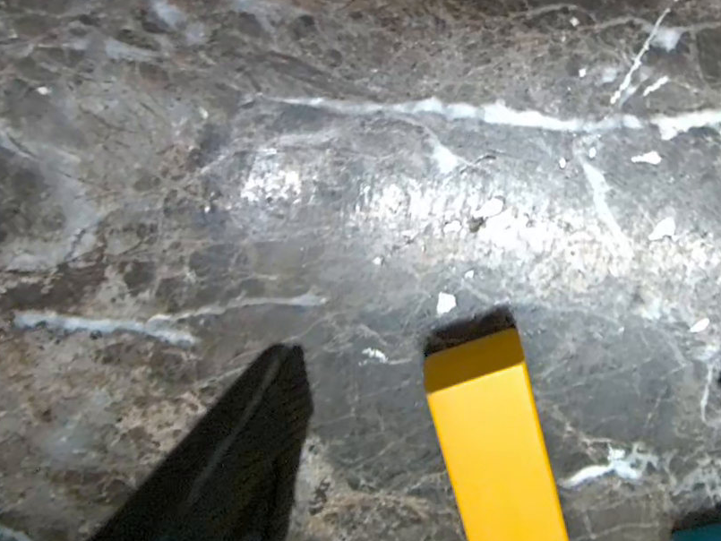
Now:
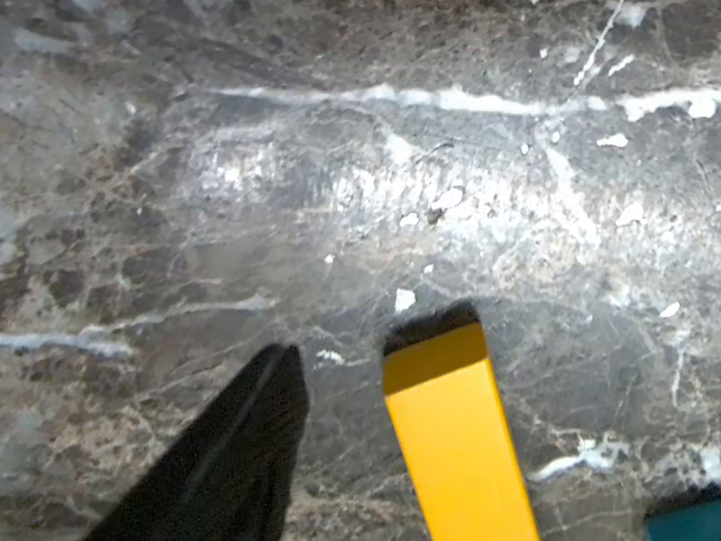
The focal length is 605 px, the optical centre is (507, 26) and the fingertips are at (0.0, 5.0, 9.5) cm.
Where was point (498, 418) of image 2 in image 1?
[533, 423]
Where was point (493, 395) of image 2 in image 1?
[528, 400]
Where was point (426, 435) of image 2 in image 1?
[463, 436]
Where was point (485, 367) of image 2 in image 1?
[521, 372]
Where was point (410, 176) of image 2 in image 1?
[454, 185]
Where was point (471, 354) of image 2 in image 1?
[507, 358]
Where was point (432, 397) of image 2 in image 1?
[468, 398]
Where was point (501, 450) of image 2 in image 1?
[535, 454]
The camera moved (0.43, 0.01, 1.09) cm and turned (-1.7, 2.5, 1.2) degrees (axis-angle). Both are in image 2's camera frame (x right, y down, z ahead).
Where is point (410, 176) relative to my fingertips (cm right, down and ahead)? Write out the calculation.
Match in image 1: (454, 185)
Lens distortion: small
Corrected for the turn = (454, 185) rotated by (1.7, -2.5, -1.2) degrees = (431, 168)
Shift in x = 431 - 410 = 21 px
Pixels from centre = 431 - 507 = -76 px
Depth = (focal length * move right - pixels from centre * move ahead) / shift = (605 * 0.43 - (-76) * 1.09) / 21 = (260.15 - (-82.84)) / 21 = 342.99 / 21 = 16.3 cm
Right of the camera ~ -2.6 cm
Down from the camera ~ 3.8 cm
Offset = (right, down, depth) - fingertips = (-2.6, 3.8, 16.3) - (0.0, 5.0, 9.5) = (-2.6, -1.2, 6.8) cm
Between the fingers? no
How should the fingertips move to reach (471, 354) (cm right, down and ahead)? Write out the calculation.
Match in image 1: (507, 358)
Lens distortion: small
Corrected for the turn = (507, 358) rotated by (1.7, -2.5, -1.2) degrees = (487, 335)
Shift in y = 335 - 354 = -19 px
Pixels from centre = 335 - 26 = 309 px
Depth = (focal length * move down - pixels from centre * move ahead) / shift = (605 * 0.01 - 309 * 1.09) / (-19) = (6.05 - 336.81) / (-19) = -330.76 / (-19) = 17.4 cm
Right of the camera ~ -1.0 cm
Down from the camera ~ 8.9 cm
Offset = (right, down, depth) - fingertips = (-1.0, 8.9, 17.4) - (0.0, 5.0, 9.5) = (-1.0, 3.9, 7.9) cm
Between the fingers? no
